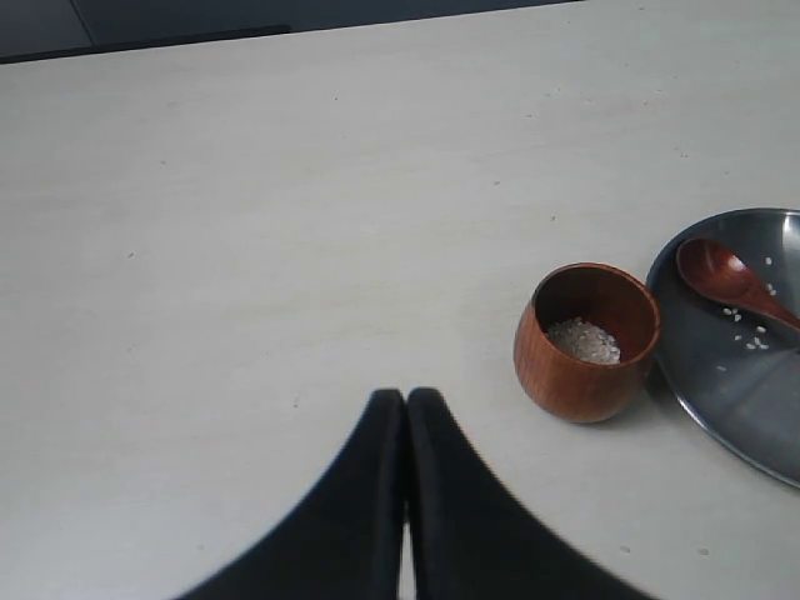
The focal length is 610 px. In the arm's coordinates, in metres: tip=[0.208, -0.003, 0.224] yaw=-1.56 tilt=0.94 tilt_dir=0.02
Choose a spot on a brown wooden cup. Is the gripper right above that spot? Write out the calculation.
Brown wooden cup: at (579, 390)
Going straight down, the gripper lands at: (405, 590)
Gap right in the picture ~ 0.095 m
Gap up in the picture ~ 0.090 m
Picture right, in the arm's axes = (cos(yaw), sin(yaw)) = (cos(-1.56), sin(-1.56)) = (0.011, -1.000)
Picture up, in the arm's axes = (-sin(yaw), cos(yaw)) = (1.000, 0.011)
Move = gap right * picture right + gap up * picture up = 0.095 * (0.011, -1.000) + 0.090 * (1.000, 0.011) = (0.091, -0.094) m
Target = tip + move = (0.208, -0.003) + (0.091, -0.094) = (0.299, -0.097) m
Distance to move = sqrt(0.091**2 + (-0.094)**2) = 0.131 m
Lined up (within 0.02 m)? 0.131 >= 0.02, so no
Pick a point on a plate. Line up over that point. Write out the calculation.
Plate: at (740, 390)
Going straight down, the gripper lands at: (405, 590)
Gap right in the picture ~ 0.208 m
Gap up in the picture ~ 0.110 m
Picture right, in the arm's axes = (cos(yaw), sin(yaw)) = (cos(-1.56), sin(-1.56)) = (0.011, -1.000)
Picture up, in the arm's axes = (-sin(yaw), cos(yaw)) = (1.000, 0.011)
Move = gap right * picture right + gap up * picture up = 0.208 * (0.011, -1.000) + 0.110 * (1.000, 0.011) = (0.112, -0.207) m
Target = tip + move = (0.208, -0.003) + (0.112, -0.207) = (0.320, -0.210) m
Distance to move = sqrt(0.112**2 + (-0.207)**2) = 0.235 m
Already lined up (within 0.02 m)? 0.235 >= 0.02, so no
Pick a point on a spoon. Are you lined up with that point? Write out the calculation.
Spoon: at (709, 268)
Going straight down, the gripper lands at: (405, 590)
Gap right in the picture ~ 0.210 m
Gap up in the picture ~ 0.197 m
Picture right, in the arm's axes = (cos(yaw), sin(yaw)) = (cos(-1.56), sin(-1.56)) = (0.011, -1.000)
Picture up, in the arm's axes = (-sin(yaw), cos(yaw)) = (1.000, 0.011)
Move = gap right * picture right + gap up * picture up = 0.210 * (0.011, -1.000) + 0.197 * (1.000, 0.011) = (0.199, -0.208) m
Target = tip + move = (0.208, -0.003) + (0.199, -0.208) = (0.407, -0.211) m
Distance to move = sqrt(0.199**2 + (-0.208)**2) = 0.288 m
Lined up (within 0.02 m)? 0.288 >= 0.02, so no
